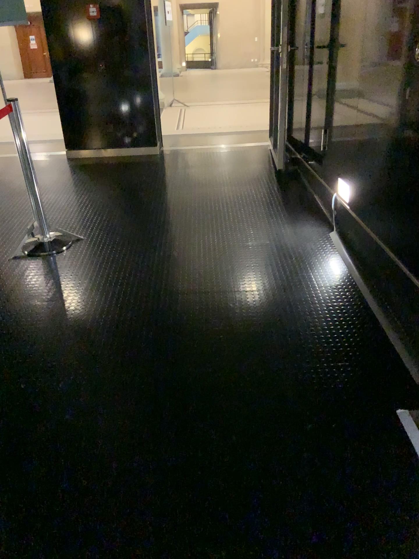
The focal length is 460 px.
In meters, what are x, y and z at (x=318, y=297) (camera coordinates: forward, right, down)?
(2.65, 0.63, 0.13)

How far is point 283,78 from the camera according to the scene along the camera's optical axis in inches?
160

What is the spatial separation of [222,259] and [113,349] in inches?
41.7

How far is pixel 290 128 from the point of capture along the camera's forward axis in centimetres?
418

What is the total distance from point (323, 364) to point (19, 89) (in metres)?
2.68

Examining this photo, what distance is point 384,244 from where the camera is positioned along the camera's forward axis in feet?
8.67

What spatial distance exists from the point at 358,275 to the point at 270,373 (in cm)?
103

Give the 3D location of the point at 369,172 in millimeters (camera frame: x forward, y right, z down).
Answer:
(2953, 1019, -641)

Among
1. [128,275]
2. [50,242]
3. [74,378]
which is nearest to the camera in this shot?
[74,378]

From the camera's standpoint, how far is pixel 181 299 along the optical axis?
2.69 metres

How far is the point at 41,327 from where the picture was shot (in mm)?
2502

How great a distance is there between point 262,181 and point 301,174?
1.27 ft

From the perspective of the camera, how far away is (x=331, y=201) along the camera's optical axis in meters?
3.26

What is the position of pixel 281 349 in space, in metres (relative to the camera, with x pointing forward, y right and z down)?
(2.27, 0.36, 0.37)

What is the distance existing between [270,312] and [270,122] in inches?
96.3

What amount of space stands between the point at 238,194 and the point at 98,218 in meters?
1.22

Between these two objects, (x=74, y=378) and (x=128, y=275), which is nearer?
(x=74, y=378)

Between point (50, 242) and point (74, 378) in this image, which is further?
point (50, 242)

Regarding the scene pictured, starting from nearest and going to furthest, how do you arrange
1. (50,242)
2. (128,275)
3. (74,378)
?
1. (74,378)
2. (128,275)
3. (50,242)

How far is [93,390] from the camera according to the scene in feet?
6.78

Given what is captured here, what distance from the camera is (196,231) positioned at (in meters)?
3.45

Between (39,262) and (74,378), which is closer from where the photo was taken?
(74,378)

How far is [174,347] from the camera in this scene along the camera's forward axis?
2.32 m
